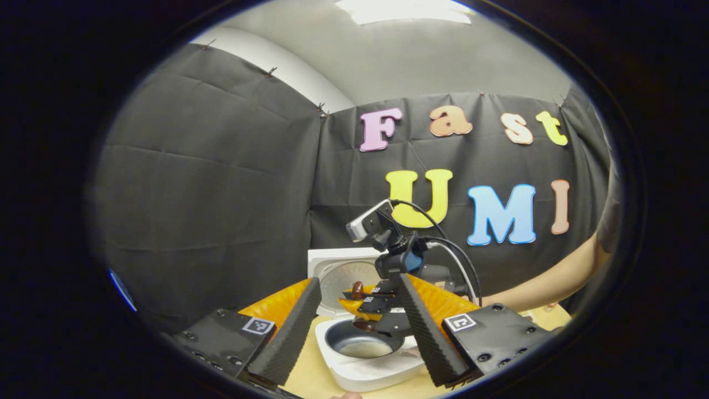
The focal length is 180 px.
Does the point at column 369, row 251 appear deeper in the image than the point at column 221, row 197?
No

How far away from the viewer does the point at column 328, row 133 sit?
1206 millimeters

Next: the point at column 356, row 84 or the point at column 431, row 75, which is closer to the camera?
The point at column 431, row 75

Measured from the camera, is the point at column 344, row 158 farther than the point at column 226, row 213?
Yes

